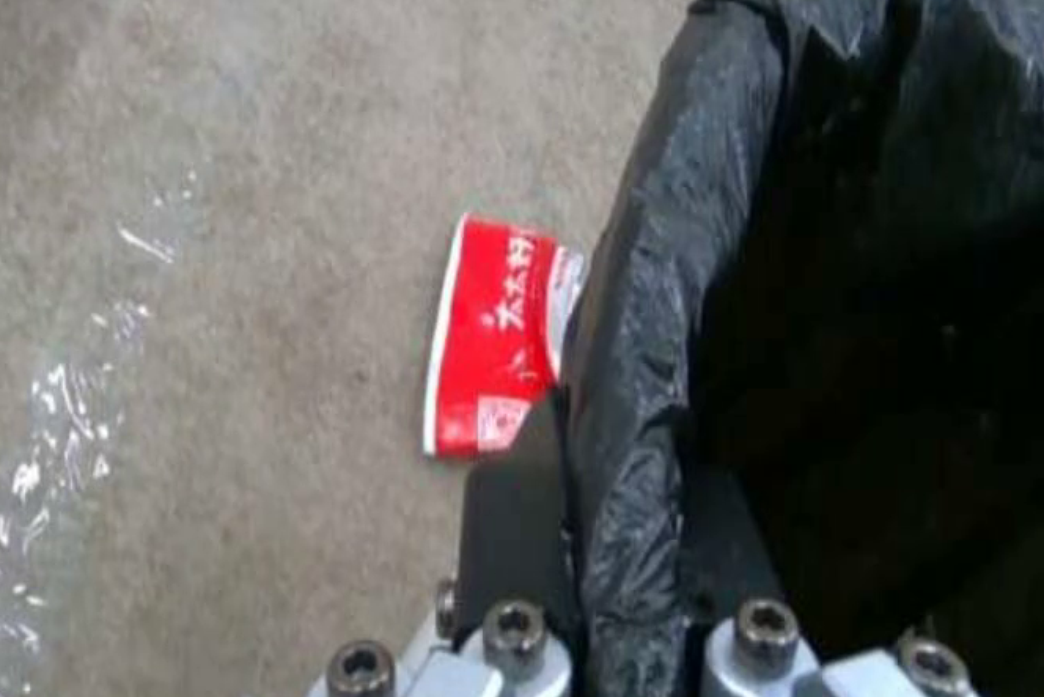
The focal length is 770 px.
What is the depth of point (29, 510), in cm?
37.0
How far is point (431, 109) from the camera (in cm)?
61.4
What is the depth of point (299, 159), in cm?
53.5
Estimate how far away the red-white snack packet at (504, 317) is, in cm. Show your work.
True size ≈ 14.7 cm
Opposite edges: (473, 453), (525, 229)
Apparent size = √((525 - 473)² + (453 - 229)²) = 230 px
Depth = focal length × true size / apparent size = 770 × 14.7 / 230 = 49.2 cm
